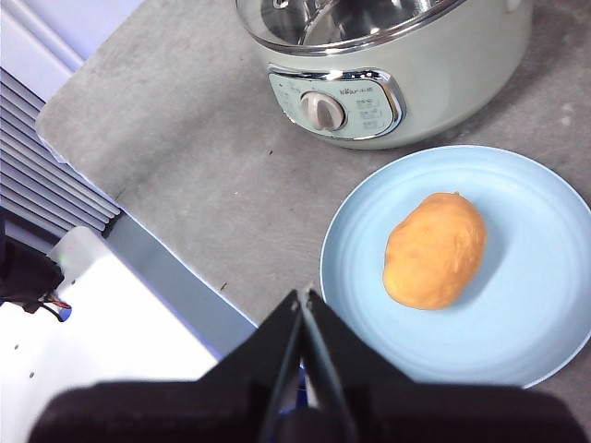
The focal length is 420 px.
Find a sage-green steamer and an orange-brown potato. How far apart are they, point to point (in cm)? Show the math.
Sage-green steamer: pixel (452, 83), depth ≈ 32.2 cm
Orange-brown potato: pixel (434, 249), depth ≈ 28.2 cm
Offset in the image plane ≈ 12.8 cm
Depth offset = 32.2 - 28.2 = 4.0 cm
Total distance = sqrt(offset in the image plane^2 + depth offset^2) = sqrt(12.8^2 + 4.0^2) = 13.4 cm
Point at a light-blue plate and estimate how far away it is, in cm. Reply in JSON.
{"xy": [545, 305], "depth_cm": 29.2}
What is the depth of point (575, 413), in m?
0.260
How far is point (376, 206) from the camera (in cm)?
37.0
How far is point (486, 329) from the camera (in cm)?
29.9
